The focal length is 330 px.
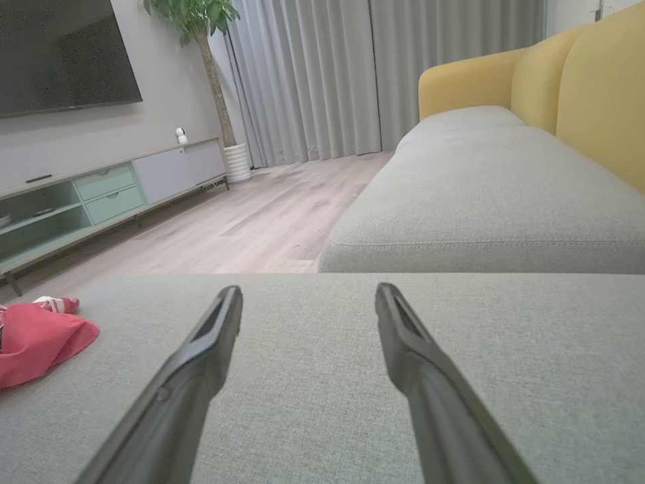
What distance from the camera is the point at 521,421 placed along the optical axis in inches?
7.27

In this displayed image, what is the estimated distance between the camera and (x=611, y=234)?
1.569ft

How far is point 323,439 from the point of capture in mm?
192

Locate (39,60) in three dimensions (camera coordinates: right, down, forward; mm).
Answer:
(-1713, -1110, 1936)

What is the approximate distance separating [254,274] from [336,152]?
359.6 cm

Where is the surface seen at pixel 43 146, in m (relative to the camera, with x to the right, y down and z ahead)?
(-1.789, -0.615, 2.034)

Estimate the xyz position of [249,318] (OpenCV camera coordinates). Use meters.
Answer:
(-0.076, 0.080, 0.335)

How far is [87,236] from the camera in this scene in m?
1.921

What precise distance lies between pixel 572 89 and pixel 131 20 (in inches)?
121.21

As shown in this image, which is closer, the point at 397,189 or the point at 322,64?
the point at 397,189

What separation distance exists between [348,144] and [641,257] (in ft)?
11.671

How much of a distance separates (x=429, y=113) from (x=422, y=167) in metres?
2.054

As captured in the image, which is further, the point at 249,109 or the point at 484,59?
the point at 249,109

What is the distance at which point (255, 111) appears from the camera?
4.002m

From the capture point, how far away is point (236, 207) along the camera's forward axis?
2511 mm

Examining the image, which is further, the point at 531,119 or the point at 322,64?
the point at 322,64

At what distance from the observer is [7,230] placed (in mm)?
1570

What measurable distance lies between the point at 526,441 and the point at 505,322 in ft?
0.370

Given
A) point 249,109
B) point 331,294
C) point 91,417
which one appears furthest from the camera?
point 249,109

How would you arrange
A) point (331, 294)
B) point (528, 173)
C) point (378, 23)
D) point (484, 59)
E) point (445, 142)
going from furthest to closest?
point (378, 23), point (484, 59), point (445, 142), point (528, 173), point (331, 294)

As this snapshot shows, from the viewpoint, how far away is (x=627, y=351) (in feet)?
0.731

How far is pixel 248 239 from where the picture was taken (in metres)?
1.764

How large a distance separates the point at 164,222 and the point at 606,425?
2666mm
